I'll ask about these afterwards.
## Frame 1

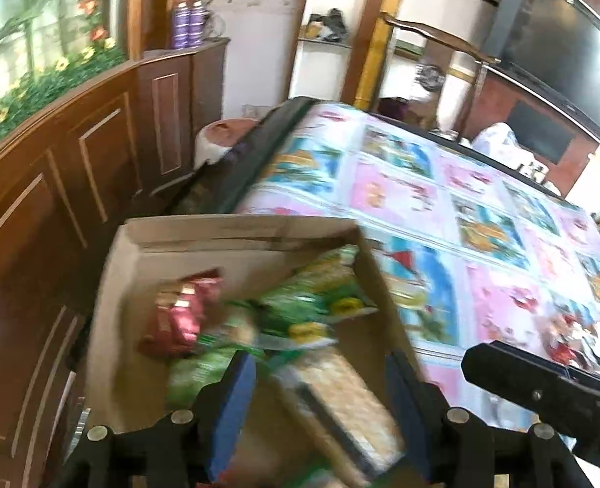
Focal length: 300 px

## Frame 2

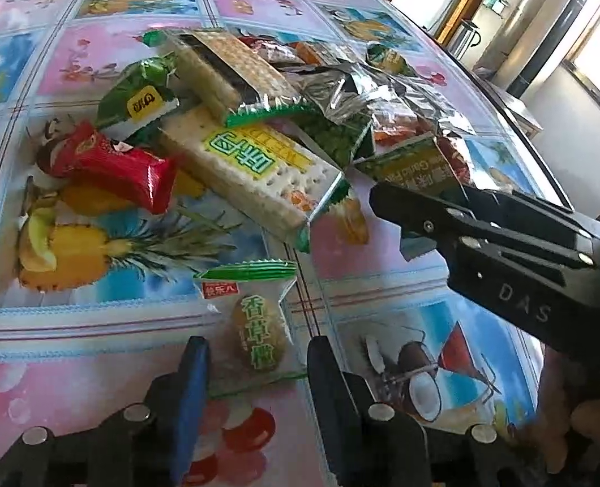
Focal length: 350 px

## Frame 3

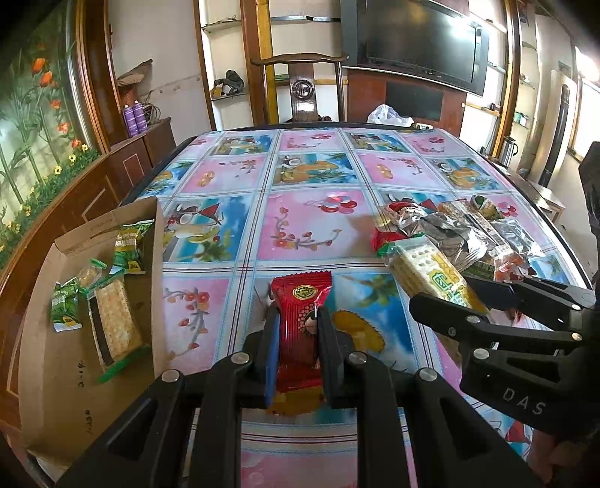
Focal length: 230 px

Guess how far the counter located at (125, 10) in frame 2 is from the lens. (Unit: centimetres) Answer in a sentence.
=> Looking through the camera, the counter located at (125, 10) in frame 2 is about 25.7 cm away.
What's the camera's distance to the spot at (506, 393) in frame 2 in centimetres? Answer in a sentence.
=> The camera's distance to the spot at (506, 393) in frame 2 comes out to 16.8 cm.
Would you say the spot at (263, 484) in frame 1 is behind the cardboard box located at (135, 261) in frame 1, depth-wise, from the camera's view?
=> No.
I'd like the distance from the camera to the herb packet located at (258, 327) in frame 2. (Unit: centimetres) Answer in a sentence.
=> The distance between the lens and the herb packet located at (258, 327) in frame 2 is 11.8 cm.
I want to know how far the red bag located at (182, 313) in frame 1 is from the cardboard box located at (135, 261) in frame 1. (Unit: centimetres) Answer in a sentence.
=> The actual distance between the red bag located at (182, 313) in frame 1 and the cardboard box located at (135, 261) in frame 1 is close to 8.8 cm.
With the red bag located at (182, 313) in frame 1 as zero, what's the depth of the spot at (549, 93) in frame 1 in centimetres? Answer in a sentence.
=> The depth of the spot at (549, 93) in frame 1 exceeds that of the red bag located at (182, 313) in frame 1 by 86.5 cm.
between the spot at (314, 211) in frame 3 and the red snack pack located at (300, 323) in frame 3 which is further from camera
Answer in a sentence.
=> Between the red snack pack located at (300, 323) in frame 3 and the spot at (314, 211) in frame 3, the one that lies farther from the camera is the spot at (314, 211) in frame 3.
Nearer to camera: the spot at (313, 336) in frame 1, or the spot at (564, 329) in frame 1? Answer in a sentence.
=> Of the spot at (313, 336) in frame 1 and the spot at (564, 329) in frame 1, the lower depth value goes to the spot at (313, 336) in frame 1.
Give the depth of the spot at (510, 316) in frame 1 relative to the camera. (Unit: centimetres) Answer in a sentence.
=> The spot at (510, 316) in frame 1 sits 27.0 cm from the camera.
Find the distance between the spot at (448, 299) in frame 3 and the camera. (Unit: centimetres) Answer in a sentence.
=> The camera's distance to the spot at (448, 299) in frame 3 comes out to 11.8 cm.
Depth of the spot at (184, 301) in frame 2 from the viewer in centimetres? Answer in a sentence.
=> From where the picture was taken, the spot at (184, 301) in frame 2 is about 13.4 cm away.
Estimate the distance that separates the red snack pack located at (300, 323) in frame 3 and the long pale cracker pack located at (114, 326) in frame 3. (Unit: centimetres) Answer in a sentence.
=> In the real scene, the red snack pack located at (300, 323) in frame 3 and the long pale cracker pack located at (114, 326) in frame 3 are separated by 16.0 cm, point to point.
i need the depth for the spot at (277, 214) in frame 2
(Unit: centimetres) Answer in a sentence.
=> The distance from the camera to the spot at (277, 214) in frame 2 is 15.3 cm.
